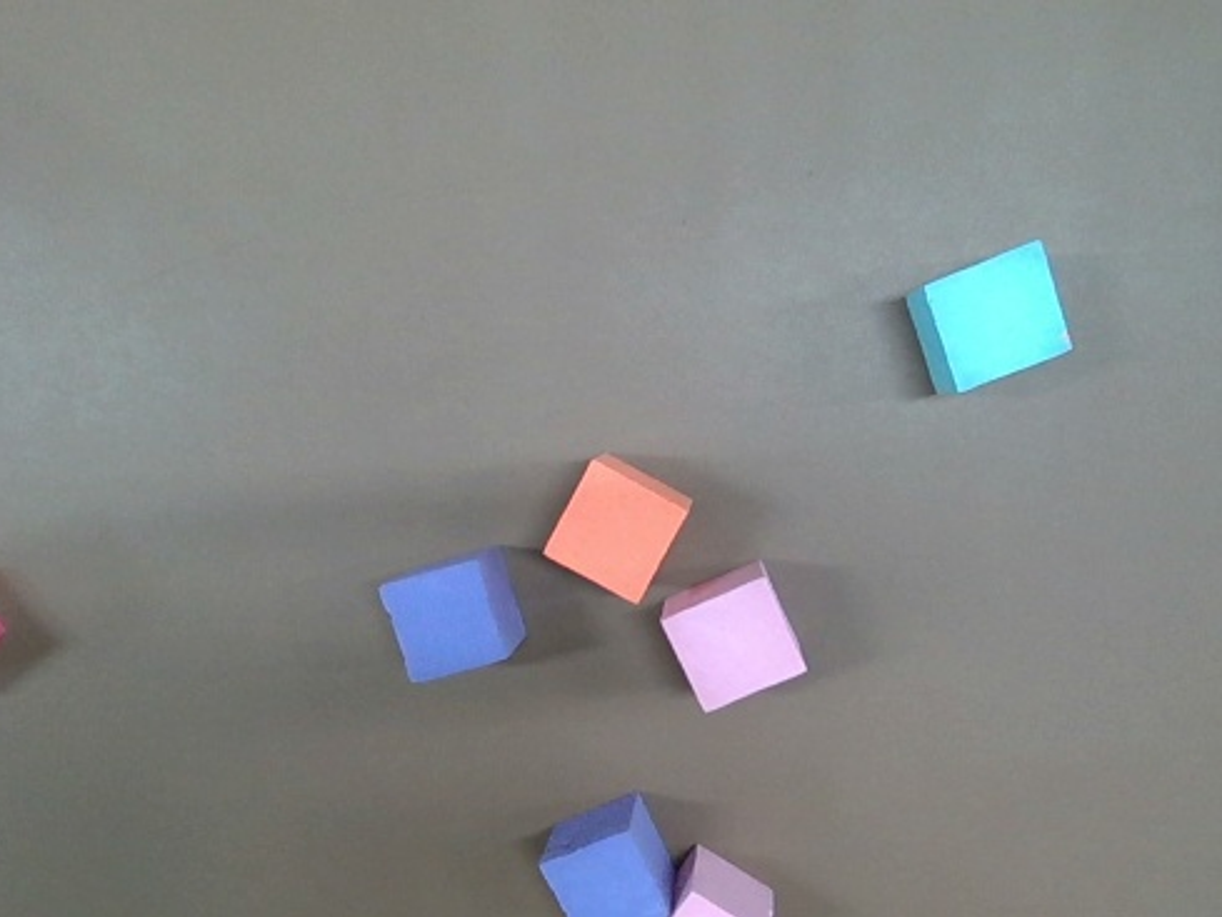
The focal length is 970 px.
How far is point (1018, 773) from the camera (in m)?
0.60
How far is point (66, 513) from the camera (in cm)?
60.2
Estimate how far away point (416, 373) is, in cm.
57.1
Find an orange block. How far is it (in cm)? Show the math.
Location: (620, 523)
Opposite edges: (590, 578), (646, 475)
Size in the image = √((646 - 590)² + (578 - 475)²) = 117 px
Physical size ≈ 6.4 cm
Depth = focal length · physical size / size in the image = 970 · 6.4 / 117 = 53.1 cm
